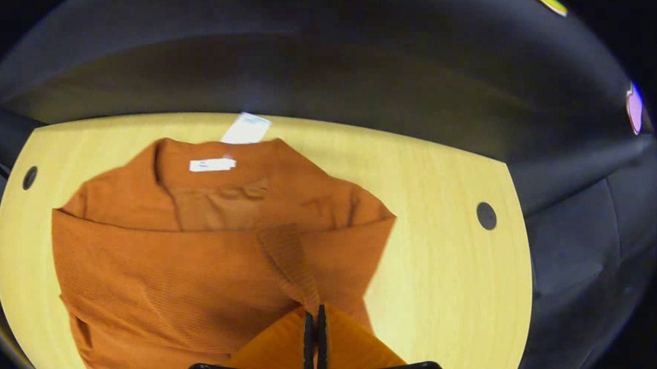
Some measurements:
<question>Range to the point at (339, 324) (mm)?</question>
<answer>106 millimetres</answer>
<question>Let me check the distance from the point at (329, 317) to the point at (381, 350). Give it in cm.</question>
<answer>4.2 centimetres</answer>
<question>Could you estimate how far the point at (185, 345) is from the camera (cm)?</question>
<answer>13.2 centimetres</answer>
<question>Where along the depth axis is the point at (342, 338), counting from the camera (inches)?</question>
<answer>3.6 inches</answer>
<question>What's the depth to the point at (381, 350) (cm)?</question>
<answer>7.9 centimetres</answer>
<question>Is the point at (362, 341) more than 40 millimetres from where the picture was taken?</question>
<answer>yes</answer>
